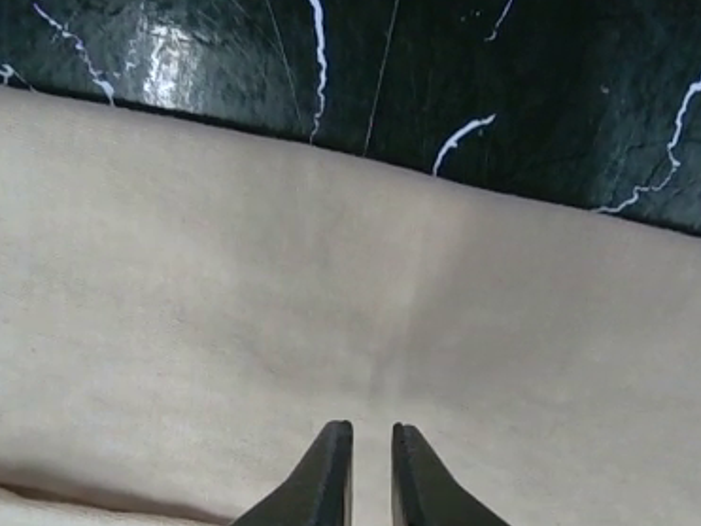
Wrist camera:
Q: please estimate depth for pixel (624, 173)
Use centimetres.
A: 14
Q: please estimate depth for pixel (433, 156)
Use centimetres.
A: 15
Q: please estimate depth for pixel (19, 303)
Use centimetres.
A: 16
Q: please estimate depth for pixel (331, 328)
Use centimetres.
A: 16
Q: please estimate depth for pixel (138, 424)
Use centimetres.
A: 17
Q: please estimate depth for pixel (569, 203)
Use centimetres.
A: 15
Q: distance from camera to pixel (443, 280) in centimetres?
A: 15
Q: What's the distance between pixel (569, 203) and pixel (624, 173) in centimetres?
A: 1
